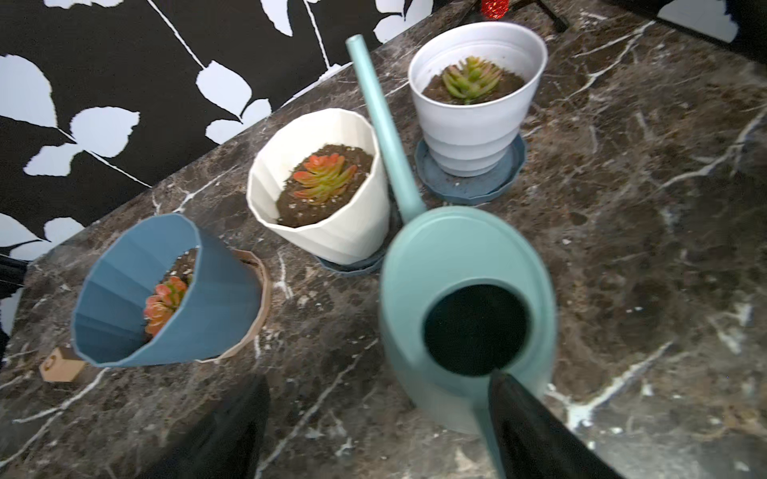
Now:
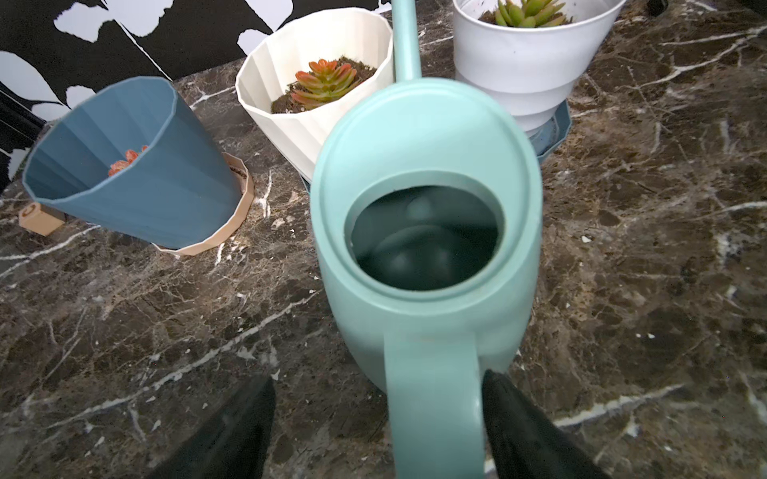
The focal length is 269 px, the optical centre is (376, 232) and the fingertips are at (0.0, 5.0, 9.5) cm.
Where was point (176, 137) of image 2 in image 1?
[209, 267]
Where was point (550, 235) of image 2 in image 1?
[538, 246]
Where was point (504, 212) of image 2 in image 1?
[527, 300]
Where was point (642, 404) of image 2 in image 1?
[648, 366]
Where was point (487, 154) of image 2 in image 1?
[500, 257]
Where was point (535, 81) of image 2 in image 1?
[493, 133]
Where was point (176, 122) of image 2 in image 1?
[205, 252]
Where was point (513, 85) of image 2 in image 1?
[475, 139]
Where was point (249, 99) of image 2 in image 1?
[263, 212]
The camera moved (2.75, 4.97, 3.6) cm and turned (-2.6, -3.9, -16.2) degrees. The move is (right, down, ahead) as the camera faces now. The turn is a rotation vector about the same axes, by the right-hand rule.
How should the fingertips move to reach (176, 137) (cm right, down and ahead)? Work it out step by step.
Same point in image 1: (209, 267)
Lens distortion: small, but non-square pixels can throw off triangulation
Depth ≈ 22.4 cm
Right of the camera ≈ -16.7 cm
Down from the camera ≈ -7.4 cm
From the fingertips = (right, down, depth) − fingertips = (-16.7, -7.4, 22.4) − (0.0, 5.0, 9.5) = (-16.7, -12.4, 12.9) cm
Between the fingers? no
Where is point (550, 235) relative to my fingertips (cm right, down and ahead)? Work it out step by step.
Same point in image 1: (538, 246)
Lens distortion: small
Corrected for the turn = (538, 246) rotated by (2.6, 3.9, 16.2) degrees = (554, 283)
Shift in y = 283 − 235 = 48 px
Pixels from centre = 283 − 232 = 51 px
Depth = (focal length × move down − pixels from centre × move ahead) ÷ shift = (269 × 4.97 − 51 × 3.6) ÷ 48 = (1336.93 − 183.6) ÷ 48 = 1153.33 ÷ 48 = 24.0 cm
Right of the camera = (x − centre x) × depth ÷ focal length = (550 − 376) × 24.0 ÷ 269 = 15.5 cm
Down from the camera = (y − centre y) × depth ÷ focal length = (235 − 232) × 24.0 ÷ 269 = 0.3 cm
From the fingertips = (right, down, depth) − fingertips = (15.5, 0.3, 24.0) − (0.0, 5.0, 9.5) = (15.5, -4.7, 14.5) cm
Between the fingers? no
